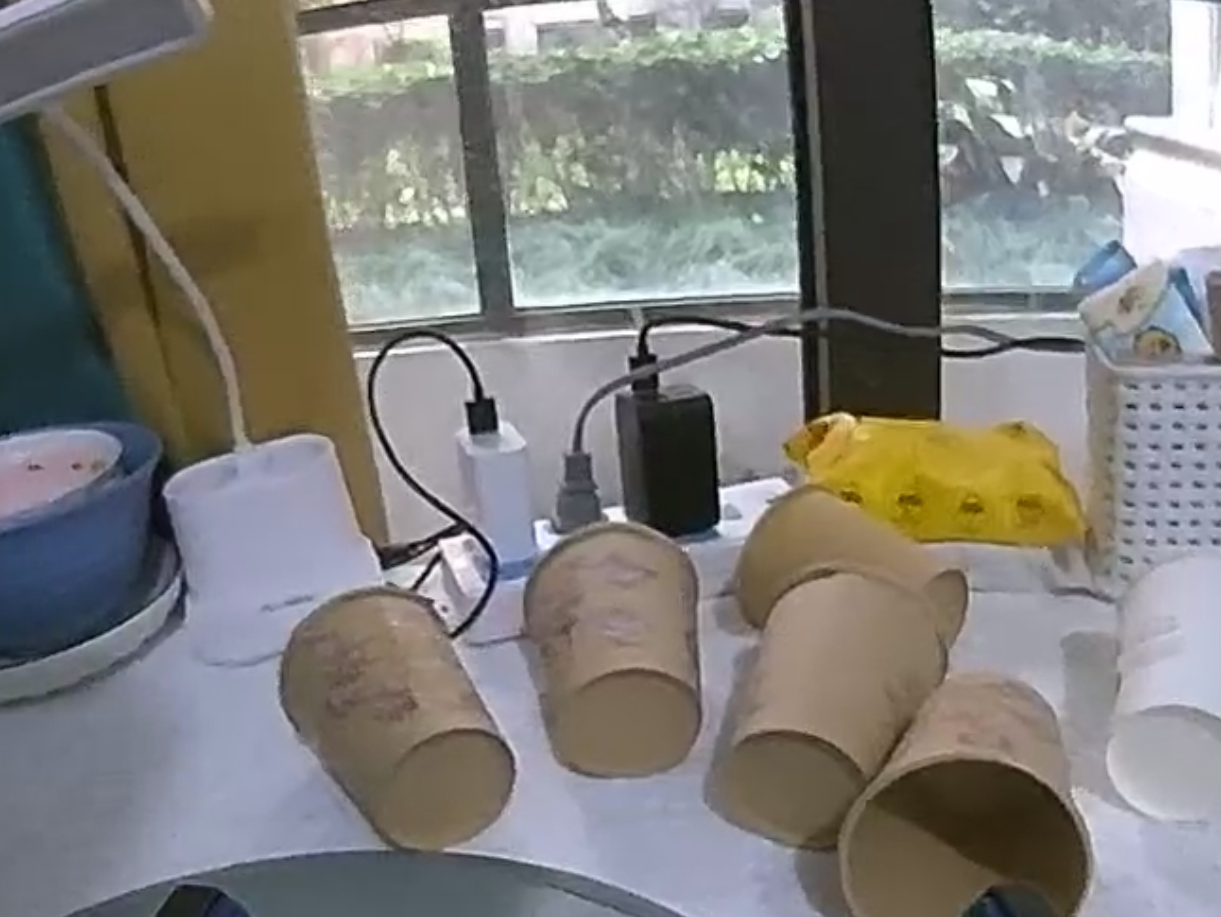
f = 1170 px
**Question:** Picture-wise, is the white desk lamp up or down from the brown paper cup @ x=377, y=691?
**Answer:** up

**Question:** Is a finger opening of 100 mm wide enough for the brown paper cup? True or false?
**Answer:** true

